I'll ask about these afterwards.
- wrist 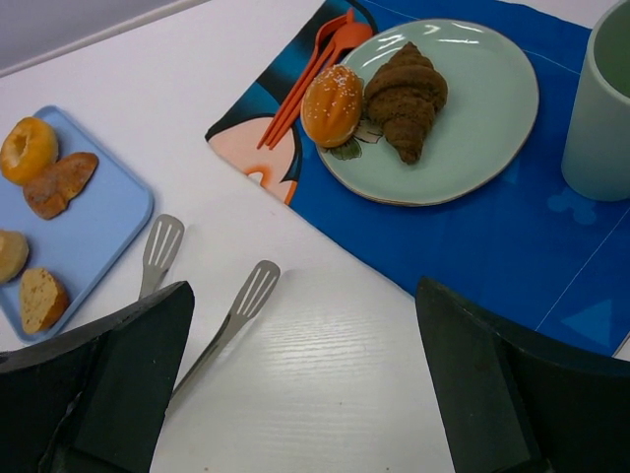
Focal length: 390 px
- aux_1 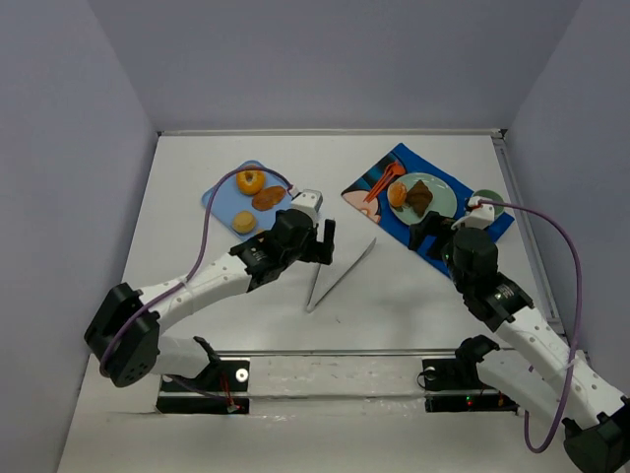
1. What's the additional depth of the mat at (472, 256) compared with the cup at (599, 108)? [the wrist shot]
Around 3.7 in
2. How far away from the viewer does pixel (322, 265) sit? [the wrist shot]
Around 13.9 in
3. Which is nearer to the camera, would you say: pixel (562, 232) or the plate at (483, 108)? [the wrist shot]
Pixel (562, 232)
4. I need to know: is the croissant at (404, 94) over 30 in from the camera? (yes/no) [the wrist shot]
No
